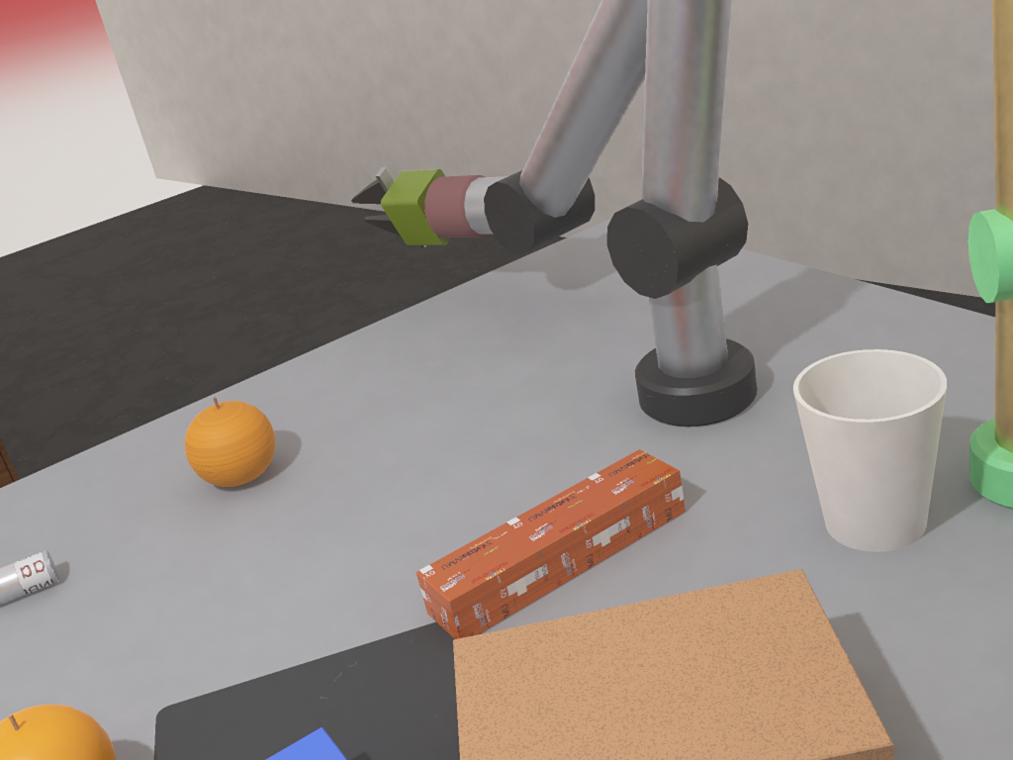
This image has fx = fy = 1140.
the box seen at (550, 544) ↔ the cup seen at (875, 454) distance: 21.0 cm
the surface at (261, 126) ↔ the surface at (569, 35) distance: 170.3 cm
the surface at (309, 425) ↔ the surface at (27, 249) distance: 407.2 cm
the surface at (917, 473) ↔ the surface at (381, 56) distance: 339.9 cm
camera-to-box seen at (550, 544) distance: 73.9 cm
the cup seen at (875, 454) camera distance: 68.1 cm
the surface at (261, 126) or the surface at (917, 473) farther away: the surface at (261, 126)
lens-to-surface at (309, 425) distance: 102.8 cm
